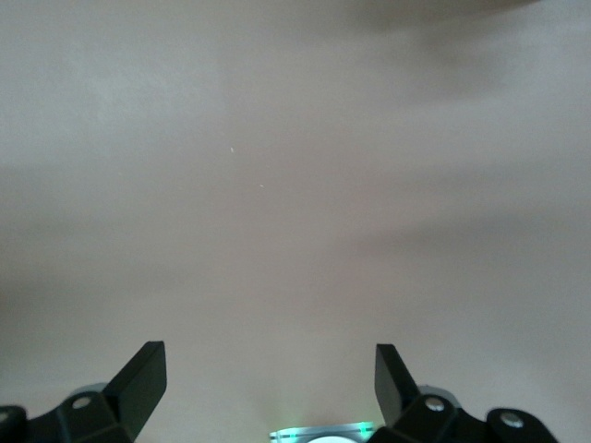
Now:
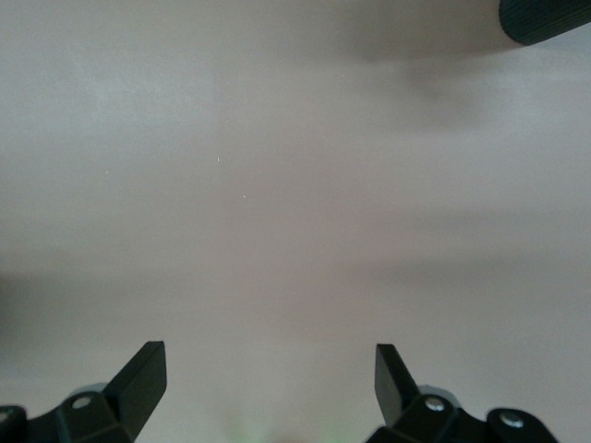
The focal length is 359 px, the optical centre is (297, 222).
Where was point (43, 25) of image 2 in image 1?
[38, 26]
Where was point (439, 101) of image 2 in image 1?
[457, 67]
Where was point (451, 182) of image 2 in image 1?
[474, 151]
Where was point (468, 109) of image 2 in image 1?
[489, 72]
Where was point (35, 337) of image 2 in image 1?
[69, 341]
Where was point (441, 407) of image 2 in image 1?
on the gripper
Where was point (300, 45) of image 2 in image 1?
[306, 21]
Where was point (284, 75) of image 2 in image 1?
[292, 54]
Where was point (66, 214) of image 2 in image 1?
[85, 219]
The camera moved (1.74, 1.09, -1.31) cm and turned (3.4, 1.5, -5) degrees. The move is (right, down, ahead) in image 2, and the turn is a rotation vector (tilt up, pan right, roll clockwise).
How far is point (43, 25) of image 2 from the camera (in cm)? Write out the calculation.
Match in image 1: (38, 26)
Lens distortion: small
Without the rotation = (38, 26) rotated by (-3.4, -1.5, 5) degrees = (49, 28)
Parallax in x = 49 - 43 = 6 px, too small to triangulate
Depth by eye ≈ 50.1 cm
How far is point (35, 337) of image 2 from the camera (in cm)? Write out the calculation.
Match in image 1: (69, 341)
Lens distortion: small
Without the rotation = (69, 341) rotated by (-3.4, -1.5, 5) degrees = (40, 346)
Parallax in y = 346 - 337 = 9 px, too small to triangulate
Depth by eye ≈ 61.1 cm
